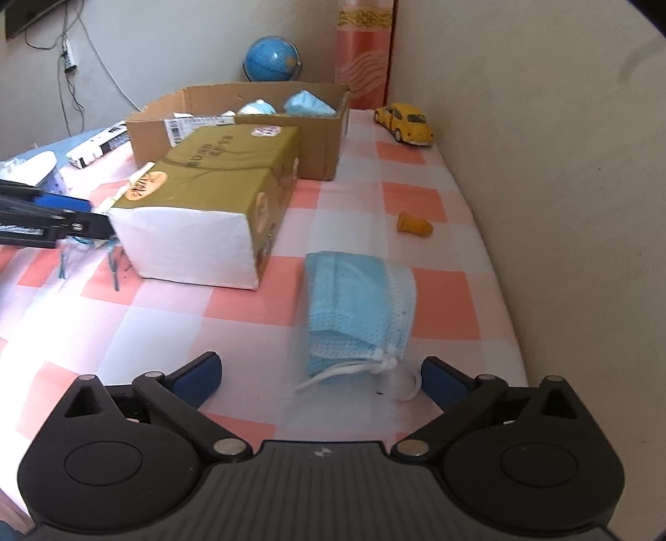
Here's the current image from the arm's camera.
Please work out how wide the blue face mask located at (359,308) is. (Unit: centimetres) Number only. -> 4.8
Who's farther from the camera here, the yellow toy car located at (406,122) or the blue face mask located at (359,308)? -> yellow toy car
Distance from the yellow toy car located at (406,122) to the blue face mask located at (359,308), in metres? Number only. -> 0.307
